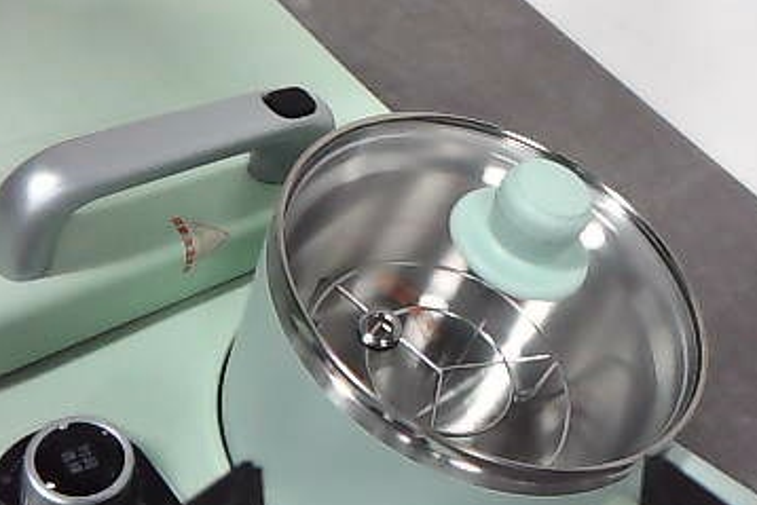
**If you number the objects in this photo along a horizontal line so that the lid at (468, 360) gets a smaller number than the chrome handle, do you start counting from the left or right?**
right

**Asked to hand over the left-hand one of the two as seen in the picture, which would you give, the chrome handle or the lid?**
the chrome handle

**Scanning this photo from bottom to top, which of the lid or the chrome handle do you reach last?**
the chrome handle

